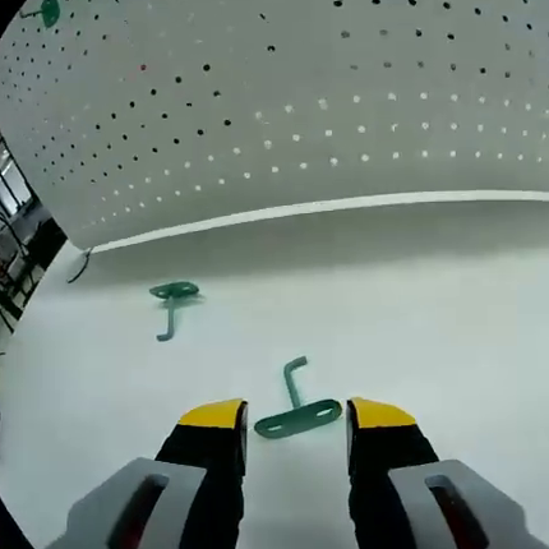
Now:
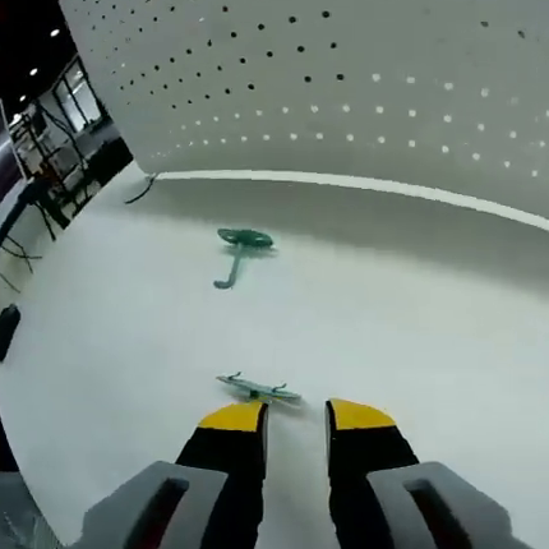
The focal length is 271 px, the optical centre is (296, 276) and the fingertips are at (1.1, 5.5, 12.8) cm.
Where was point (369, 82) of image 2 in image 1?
[285, 113]
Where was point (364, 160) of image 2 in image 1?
[290, 188]
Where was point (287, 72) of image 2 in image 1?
[207, 120]
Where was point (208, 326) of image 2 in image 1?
[160, 376]
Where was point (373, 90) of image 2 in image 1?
[287, 119]
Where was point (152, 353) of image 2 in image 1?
[120, 412]
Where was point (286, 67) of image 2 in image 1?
[205, 115]
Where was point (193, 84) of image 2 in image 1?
[120, 149]
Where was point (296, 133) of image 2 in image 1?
[224, 178]
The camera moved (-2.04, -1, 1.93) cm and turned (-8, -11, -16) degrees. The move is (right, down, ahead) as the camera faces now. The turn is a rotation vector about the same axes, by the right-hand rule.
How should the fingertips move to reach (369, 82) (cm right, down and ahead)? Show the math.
Same point in image 1: (285, 113)
Lens distortion: too large to triangulate
Depth by eye ≈ 14.8 cm
Right of the camera ≈ 5.1 cm
Down from the camera ≈ -13.6 cm
From the fingertips = (right, down, depth) - fingertips = (5.1, -13.6, 14.8) - (1.1, 5.5, 12.8) = (4.0, -19.1, 2.0) cm
Between the fingers? no
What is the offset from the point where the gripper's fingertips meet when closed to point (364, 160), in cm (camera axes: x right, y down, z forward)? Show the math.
Same point in image 1: (290, 188)
Lens distortion: too large to triangulate
Depth by eye ≈ 20.6 cm
Right of the camera ≈ 5.6 cm
Down from the camera ≈ -9.7 cm
From the fingertips = (right, down, depth) - fingertips = (5.6, -9.7, 20.6) - (1.1, 5.5, 12.8) = (4.5, -15.2, 7.8) cm
Between the fingers? no
